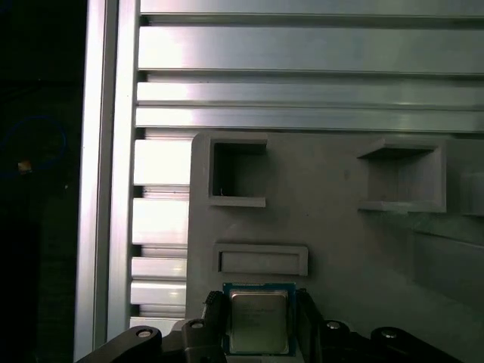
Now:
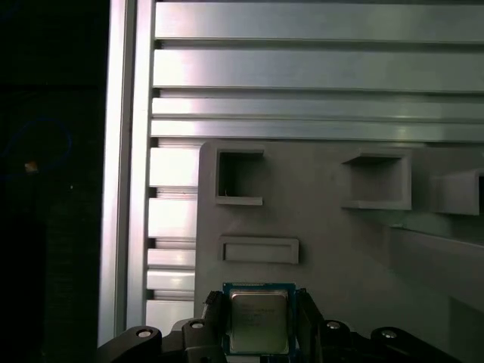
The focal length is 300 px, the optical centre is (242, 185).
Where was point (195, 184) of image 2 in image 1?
[187, 182]
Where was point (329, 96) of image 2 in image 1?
[342, 80]
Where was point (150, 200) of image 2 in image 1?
[135, 200]
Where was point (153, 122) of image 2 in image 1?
[138, 110]
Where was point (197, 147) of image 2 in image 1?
[189, 139]
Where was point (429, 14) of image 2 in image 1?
out of view
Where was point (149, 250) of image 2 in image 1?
[133, 259]
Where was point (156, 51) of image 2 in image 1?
[141, 28]
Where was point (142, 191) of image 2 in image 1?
[125, 190]
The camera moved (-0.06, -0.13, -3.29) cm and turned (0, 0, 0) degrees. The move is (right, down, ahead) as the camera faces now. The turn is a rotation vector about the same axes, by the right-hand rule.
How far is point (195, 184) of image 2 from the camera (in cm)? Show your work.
Match in image 1: (187, 182)
Lens distortion: small
Corrected for the turn = (187, 182) rotated by (0, 0, 0) degrees = (187, 182)
Disparity in x = 187 - 195 = -8 px, too small to triangulate
Depth ≈ 23.5 cm
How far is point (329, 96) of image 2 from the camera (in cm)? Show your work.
Match in image 1: (342, 80)
Lens distortion: small
Corrected for the turn = (342, 80) rotated by (0, 0, 0) degrees = (342, 80)
Disparity in y = 80 - 96 = -16 px
Pixels from centre = 80 - 185 = -105 px
Depth = (focal length × move down - pixels from centre × move ahead) / disparity = (300 × (-0.13) - (-105) × (-3.29)) / (-16) = (-39 - 345.45) / (-16) = -384.45 / (-16) = 24.0 cm
